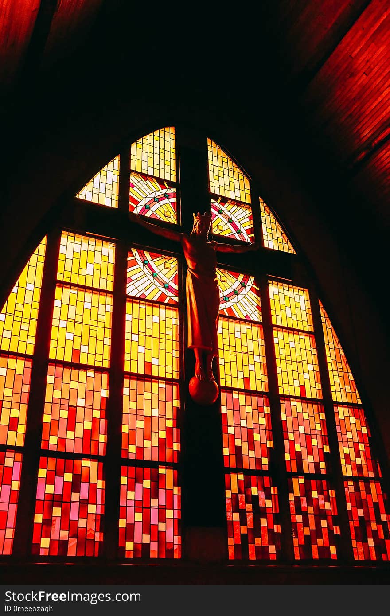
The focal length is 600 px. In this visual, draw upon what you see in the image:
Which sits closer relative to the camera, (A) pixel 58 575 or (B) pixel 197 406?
(A) pixel 58 575

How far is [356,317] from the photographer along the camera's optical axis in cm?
714

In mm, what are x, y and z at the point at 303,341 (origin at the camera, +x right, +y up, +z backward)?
(1222, -377, -6766)

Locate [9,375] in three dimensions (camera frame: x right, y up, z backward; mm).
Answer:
(-1572, -574, -5098)

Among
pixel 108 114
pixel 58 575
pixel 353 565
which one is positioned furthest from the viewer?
pixel 108 114

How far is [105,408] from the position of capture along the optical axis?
17.6 feet

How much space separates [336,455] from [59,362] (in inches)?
116

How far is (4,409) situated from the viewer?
495 cm

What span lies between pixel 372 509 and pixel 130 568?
2.62 meters

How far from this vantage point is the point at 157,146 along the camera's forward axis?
7156 mm

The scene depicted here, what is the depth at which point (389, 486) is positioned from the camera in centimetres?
613

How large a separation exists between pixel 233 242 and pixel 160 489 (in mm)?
2960

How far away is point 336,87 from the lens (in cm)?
705

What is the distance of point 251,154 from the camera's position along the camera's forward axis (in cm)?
770

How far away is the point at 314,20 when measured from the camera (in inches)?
264

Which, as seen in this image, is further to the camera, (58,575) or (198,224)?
(198,224)

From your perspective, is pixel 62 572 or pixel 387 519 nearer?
pixel 62 572

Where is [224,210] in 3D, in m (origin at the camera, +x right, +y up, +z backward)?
(0.35, 1.17, -7.17)

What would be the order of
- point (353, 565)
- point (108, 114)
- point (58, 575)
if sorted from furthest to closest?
point (108, 114) → point (353, 565) → point (58, 575)

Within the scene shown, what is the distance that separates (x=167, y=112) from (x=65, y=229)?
230cm

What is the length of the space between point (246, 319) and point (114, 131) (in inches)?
102

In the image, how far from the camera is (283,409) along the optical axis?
6.19 m

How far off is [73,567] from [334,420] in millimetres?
3067
